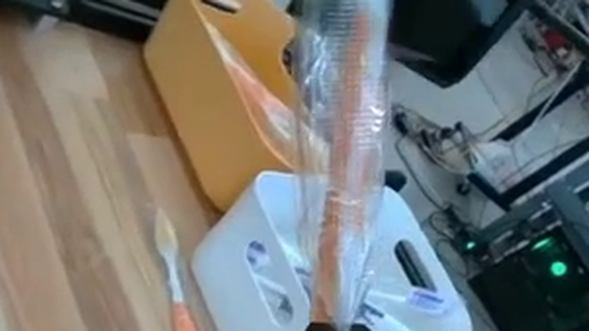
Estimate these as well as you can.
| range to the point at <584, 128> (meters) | 3.55 |
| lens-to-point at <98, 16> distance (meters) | 0.51 |
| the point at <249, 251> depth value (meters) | 0.39 |
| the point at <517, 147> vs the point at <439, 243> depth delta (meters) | 0.73 |
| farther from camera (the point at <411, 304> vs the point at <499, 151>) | point at <499, 151> |
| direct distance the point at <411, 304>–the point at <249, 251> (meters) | 0.14 |
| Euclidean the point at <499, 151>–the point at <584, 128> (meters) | 0.46 |
